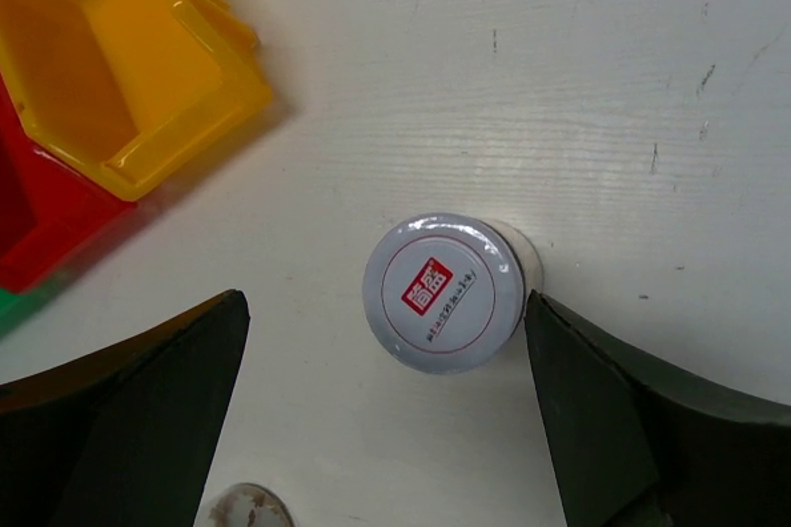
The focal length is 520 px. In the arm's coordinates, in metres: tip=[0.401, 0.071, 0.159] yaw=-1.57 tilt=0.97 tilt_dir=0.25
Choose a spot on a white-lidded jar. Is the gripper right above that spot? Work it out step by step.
White-lidded jar: pixel (446, 294)
Spot straight below the gripper: (435, 294)
Gap right in the image ≈ 0.004 m
Gap up in the image ≈ 0.000 m
Image right, in the arm's axes = (cos(yaw), sin(yaw)) = (cos(-1.57), sin(-1.57)) = (0.001, -1.000)
Image up, in the arm's axes = (-sin(yaw), cos(yaw)) = (1.000, 0.001)
Move = gap right * image right + gap up * image up = 0.004 * (0.001, -1.000) + 0.000 * (1.000, 0.001) = (0.000, -0.004) m
Target = tip + move = (0.401, 0.071) + (0.000, -0.004) = (0.401, 0.067) m
Distance to move = sqrt(0.000^2 + (-0.004)^2) = 0.004 m
Lined up (within 0.02 m)? 0.004 < 0.02, so yes
